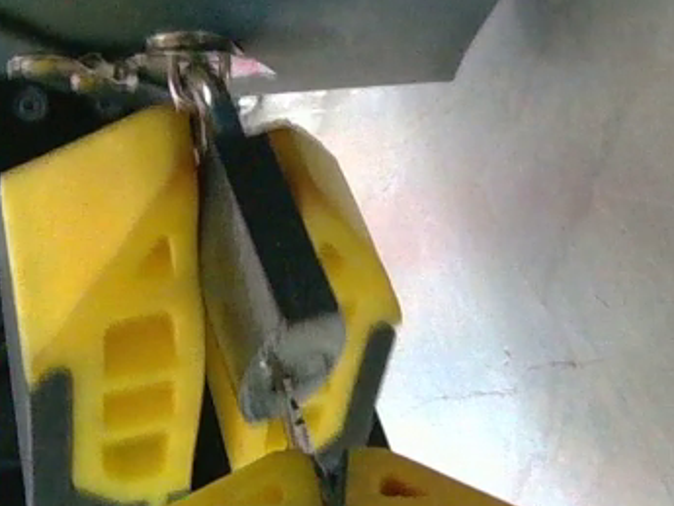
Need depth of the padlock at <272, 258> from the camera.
around 8.9 centimeters
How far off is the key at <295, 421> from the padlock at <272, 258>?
around 2.8 centimeters
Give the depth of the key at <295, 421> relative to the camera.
around 10.5 centimeters
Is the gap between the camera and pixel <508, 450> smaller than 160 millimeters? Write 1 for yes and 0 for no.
0
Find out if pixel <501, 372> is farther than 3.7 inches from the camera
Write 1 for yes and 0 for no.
1
